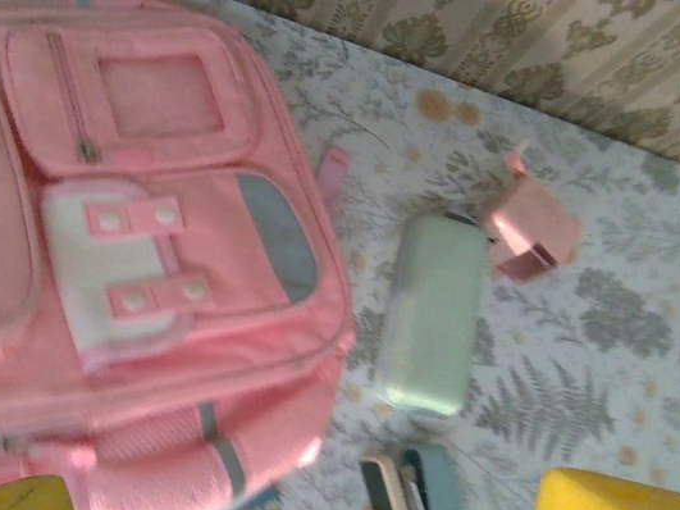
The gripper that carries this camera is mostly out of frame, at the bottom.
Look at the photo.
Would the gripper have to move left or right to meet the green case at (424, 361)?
Right, that's it.
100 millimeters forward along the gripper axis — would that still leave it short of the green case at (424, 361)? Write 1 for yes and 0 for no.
1
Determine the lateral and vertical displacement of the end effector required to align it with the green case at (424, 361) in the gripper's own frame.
It's 101 millimeters to the right and 135 millimeters down in the gripper's frame.
